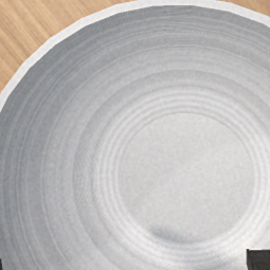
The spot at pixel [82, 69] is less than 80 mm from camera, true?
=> no
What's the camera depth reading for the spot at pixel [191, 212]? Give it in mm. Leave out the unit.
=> 218
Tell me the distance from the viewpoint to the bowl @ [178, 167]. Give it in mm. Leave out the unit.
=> 216
